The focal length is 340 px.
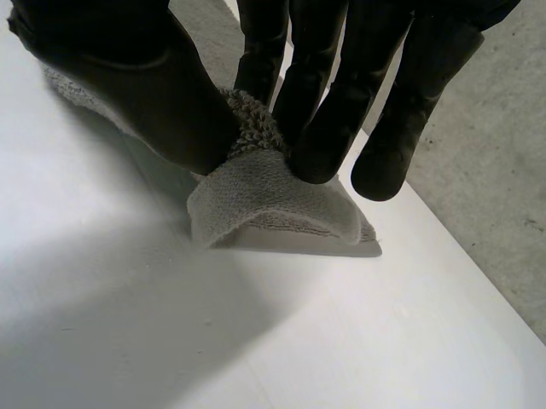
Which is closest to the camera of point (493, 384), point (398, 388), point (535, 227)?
point (398, 388)

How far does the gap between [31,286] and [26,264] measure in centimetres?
1.0

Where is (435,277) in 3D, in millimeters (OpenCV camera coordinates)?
(201, 92, 406)

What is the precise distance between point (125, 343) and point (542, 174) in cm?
62.6

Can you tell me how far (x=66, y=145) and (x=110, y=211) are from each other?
4.7cm

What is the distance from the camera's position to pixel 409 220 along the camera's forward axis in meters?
0.490

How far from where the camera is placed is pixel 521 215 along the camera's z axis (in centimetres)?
54.2

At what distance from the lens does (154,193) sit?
20.0cm

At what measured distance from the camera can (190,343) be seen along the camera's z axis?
159 mm

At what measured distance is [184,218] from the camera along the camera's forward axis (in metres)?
0.204

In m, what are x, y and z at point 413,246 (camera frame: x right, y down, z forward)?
(0.181, 0.057, 0.423)

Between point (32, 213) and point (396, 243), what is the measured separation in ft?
1.166

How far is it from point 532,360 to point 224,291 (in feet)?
1.620

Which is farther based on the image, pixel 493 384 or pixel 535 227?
pixel 535 227

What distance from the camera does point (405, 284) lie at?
1.108ft

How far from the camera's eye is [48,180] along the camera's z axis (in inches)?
6.50

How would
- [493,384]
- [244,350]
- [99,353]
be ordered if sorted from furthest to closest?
1. [493,384]
2. [244,350]
3. [99,353]

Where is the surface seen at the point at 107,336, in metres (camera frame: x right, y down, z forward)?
(-0.068, 0.056, 0.139)

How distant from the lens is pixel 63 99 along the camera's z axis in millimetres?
201

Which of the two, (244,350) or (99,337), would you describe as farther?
(244,350)

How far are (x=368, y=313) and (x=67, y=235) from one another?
21.6cm

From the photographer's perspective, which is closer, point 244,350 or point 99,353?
point 99,353

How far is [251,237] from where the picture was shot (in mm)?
235
